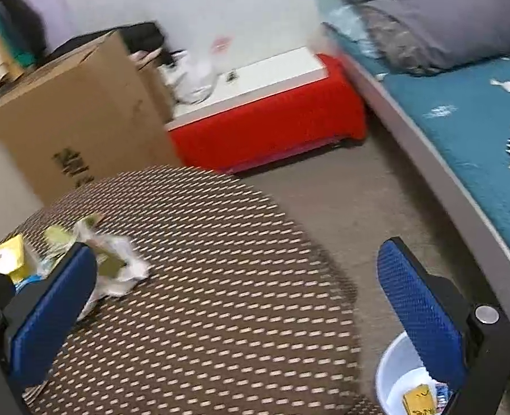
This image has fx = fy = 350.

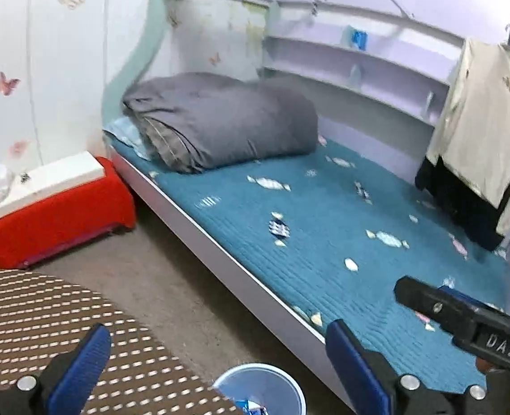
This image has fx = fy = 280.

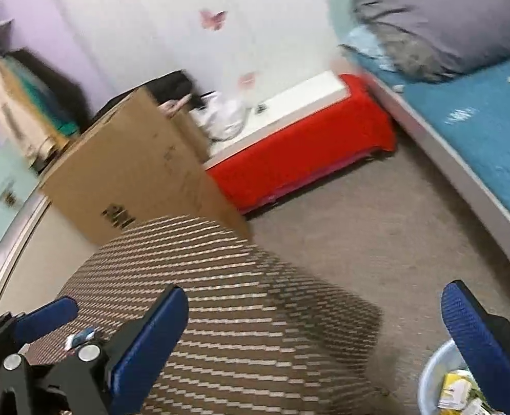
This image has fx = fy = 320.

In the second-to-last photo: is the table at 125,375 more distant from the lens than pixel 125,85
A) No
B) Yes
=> A
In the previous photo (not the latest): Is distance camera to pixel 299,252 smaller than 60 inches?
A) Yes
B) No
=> A
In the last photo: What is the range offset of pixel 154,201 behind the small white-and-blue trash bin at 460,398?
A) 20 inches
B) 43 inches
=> A
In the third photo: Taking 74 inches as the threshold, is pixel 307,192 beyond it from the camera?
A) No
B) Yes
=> A
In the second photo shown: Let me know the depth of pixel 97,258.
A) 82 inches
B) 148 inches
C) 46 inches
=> C
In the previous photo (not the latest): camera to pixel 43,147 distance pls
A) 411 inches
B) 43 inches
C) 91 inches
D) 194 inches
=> B
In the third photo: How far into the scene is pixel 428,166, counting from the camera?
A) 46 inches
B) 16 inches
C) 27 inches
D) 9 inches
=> A
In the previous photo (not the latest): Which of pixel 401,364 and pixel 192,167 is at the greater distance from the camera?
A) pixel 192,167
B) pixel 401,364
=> A
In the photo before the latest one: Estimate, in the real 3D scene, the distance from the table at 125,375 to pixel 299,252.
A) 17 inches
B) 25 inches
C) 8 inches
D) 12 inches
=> B
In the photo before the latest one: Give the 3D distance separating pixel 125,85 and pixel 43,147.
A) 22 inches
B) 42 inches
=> A
